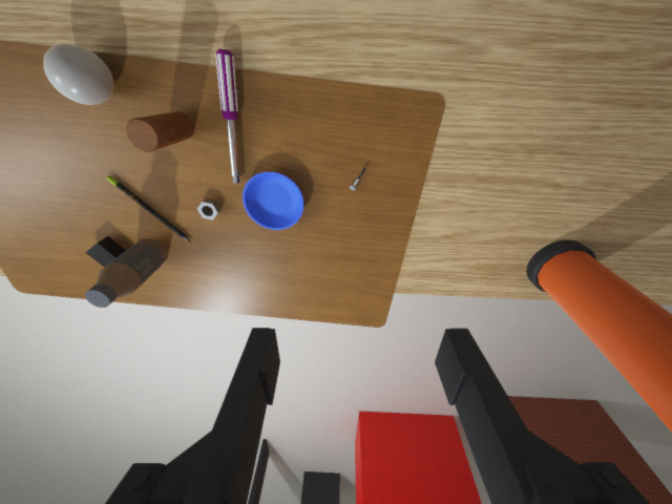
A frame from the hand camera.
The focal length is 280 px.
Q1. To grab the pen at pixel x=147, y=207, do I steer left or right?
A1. left

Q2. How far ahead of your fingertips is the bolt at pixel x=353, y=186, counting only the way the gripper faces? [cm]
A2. 29.9 centimetres

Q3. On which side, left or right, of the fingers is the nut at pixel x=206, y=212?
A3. left

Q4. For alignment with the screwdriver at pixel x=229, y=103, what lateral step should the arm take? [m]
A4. left by 0.132 metres

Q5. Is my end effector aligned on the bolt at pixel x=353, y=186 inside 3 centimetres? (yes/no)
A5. no

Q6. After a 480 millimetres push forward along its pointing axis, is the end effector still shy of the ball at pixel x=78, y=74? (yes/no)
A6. no

